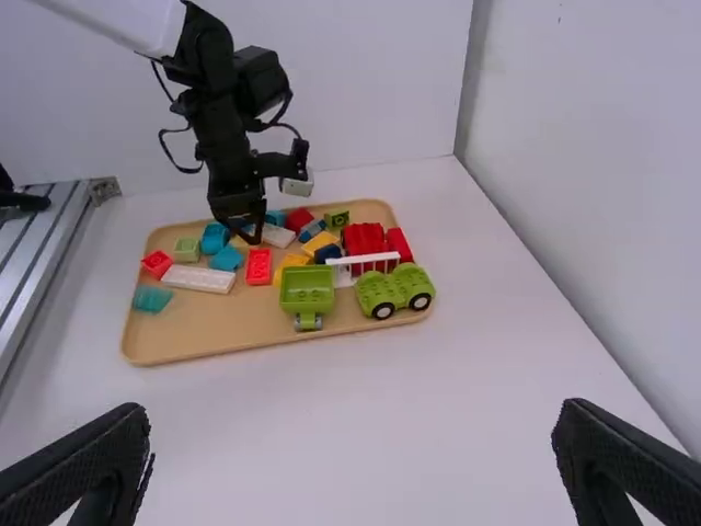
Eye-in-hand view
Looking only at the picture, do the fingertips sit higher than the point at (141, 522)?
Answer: Yes.
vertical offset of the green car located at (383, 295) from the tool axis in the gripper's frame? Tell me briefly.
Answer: It's 18.5 cm down in the gripper's frame.
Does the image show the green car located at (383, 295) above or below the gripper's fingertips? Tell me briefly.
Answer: The green car located at (383, 295) appears above the gripper's fingertips in the image.
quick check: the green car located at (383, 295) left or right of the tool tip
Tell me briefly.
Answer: I'd say right.
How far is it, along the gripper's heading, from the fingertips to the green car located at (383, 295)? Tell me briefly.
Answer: Looks like 38.5 cm.
